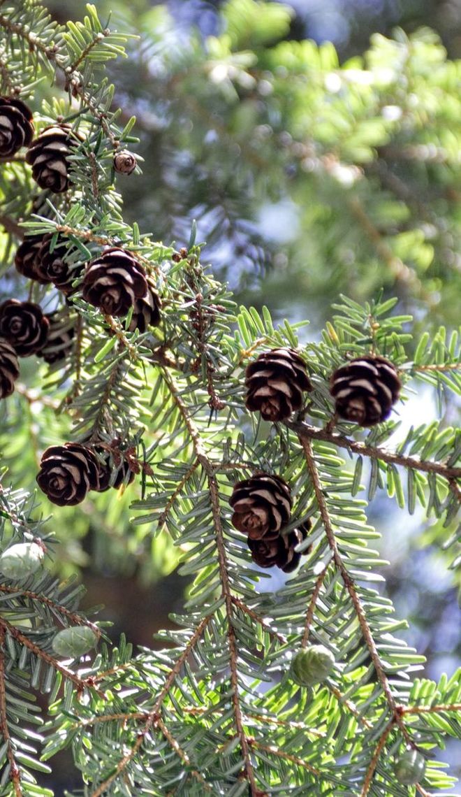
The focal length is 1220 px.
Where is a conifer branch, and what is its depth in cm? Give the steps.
Pixel: (349, 585)
Opposite edges: (299, 437), (407, 738)
Apparent size = sqrt((407 - 299)^2 + (738 - 437)^2) = 320 px
Real size: about 8.1 cm
Distance from the camera = focal length * real size / apparent size = 1220 * 8.1 / 320 = 30.9 cm
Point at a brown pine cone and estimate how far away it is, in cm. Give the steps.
Pixel: (276, 384)
Opposite edges: (263, 417), (289, 348)
Apparent size = sqrt((289 - 263)^2 + (417 - 348)^2) = 74 px
Real size: about 1.8 cm
Distance from the camera = focal length * real size / apparent size = 1220 * 1.8 / 74 = 29.7 cm
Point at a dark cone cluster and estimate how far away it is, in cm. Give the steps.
Pixel: (267, 520)
Opposite edges: (251, 477), (286, 572)
Apparent size = sqrt((286 - 251)^2 + (572 - 477)^2) = 101 px
Real size: about 2.5 cm
Distance from the camera = focal length * real size / apparent size = 1220 * 2.5 / 101 = 30.2 cm
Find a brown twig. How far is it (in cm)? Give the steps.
Pixel: (312, 607)
Opposite edges: (302, 647), (326, 565)
Apparent size = sqrt((326 - 302)^2 + (647 - 565)^2) = 85 px
Real size: about 2.1 cm
Distance from the camera = focal length * real size / apparent size = 1220 * 2.1 / 85 = 30.1 cm
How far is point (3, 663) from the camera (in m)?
0.31
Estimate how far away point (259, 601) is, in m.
0.31
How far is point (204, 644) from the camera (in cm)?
31.4
